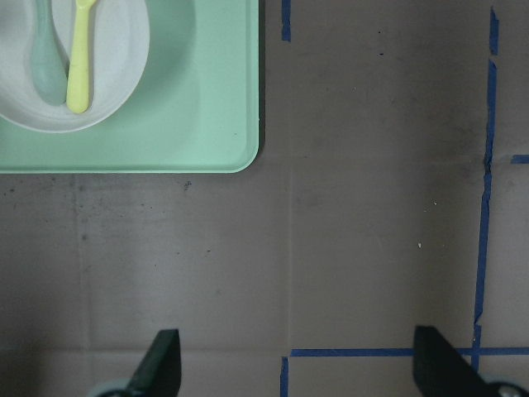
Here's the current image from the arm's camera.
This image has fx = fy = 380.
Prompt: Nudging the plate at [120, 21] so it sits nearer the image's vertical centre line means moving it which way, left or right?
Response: right

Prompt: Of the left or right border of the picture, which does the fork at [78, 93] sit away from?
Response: right

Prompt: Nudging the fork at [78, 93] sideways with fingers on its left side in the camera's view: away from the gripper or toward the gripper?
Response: toward the gripper

